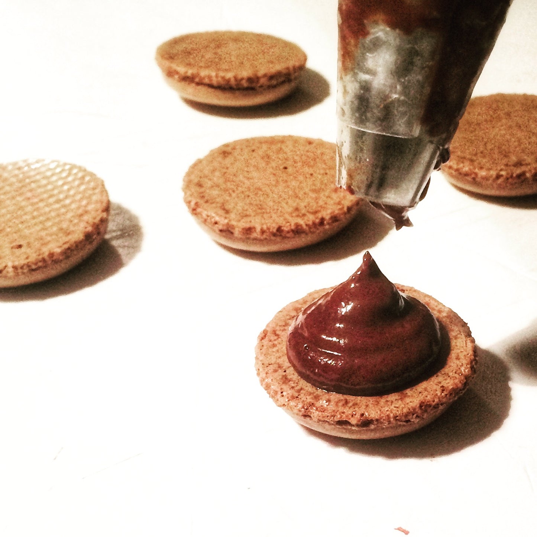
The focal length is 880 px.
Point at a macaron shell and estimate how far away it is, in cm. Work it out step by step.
Position in the image: (366, 408)
Edges: (261, 384), (474, 374)
Size in the image = √((474 - 261)² + (384 - 374)²) = 213 px
Actual size ≈ 3.9 cm
Distance from the camera = focal length · actual size / size in the image = 880 · 3.9 / 213 = 16.1 cm
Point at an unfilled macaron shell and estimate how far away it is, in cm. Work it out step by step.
Position in the image: (268, 194)
Edges: (183, 190), (360, 200)
Size in the image = √((360 - 183)² + (200 - 190)²) = 177 px
Actual size ≈ 4.4 cm
Distance from the camera = focal length · actual size / size in the image = 880 · 4.4 / 177 = 21.9 cm
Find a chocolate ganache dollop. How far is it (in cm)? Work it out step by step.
Position in the image: (363, 336)
Edges: (288, 349), (437, 324)
Size in the image = √((437 - 288)² + (349 - 324)²) = 151 px
Actual size ≈ 2.8 cm
Distance from the camera = focal length · actual size / size in the image = 880 · 2.8 / 151 = 16.3 cm
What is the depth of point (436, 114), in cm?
13.0
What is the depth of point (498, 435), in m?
0.166
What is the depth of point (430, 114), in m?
0.130
